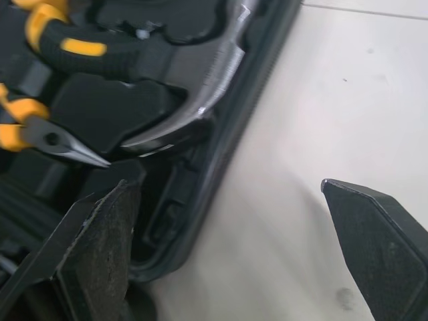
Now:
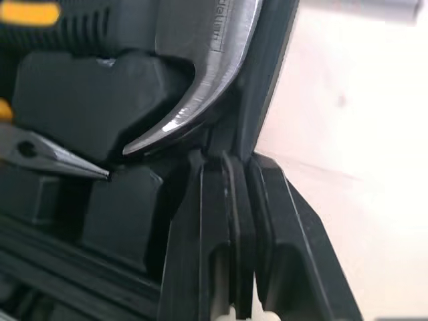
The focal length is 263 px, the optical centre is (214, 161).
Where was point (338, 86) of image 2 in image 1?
out of view
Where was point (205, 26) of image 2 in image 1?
moved
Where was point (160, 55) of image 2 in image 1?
moved
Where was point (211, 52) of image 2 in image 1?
moved
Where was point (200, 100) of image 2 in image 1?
moved
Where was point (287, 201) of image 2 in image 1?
on the gripper
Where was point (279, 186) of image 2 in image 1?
on the gripper
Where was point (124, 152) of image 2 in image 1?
moved
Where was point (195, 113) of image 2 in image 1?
moved
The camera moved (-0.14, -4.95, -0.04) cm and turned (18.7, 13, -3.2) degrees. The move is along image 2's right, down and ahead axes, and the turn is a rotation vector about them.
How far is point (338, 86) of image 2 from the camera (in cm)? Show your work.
Match in image 1: out of view, so can't triangulate
Depth ≈ 25.2 cm
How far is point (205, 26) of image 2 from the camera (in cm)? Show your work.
Match in image 1: it moved, so can't triangulate
Depth ≈ 8.8 cm
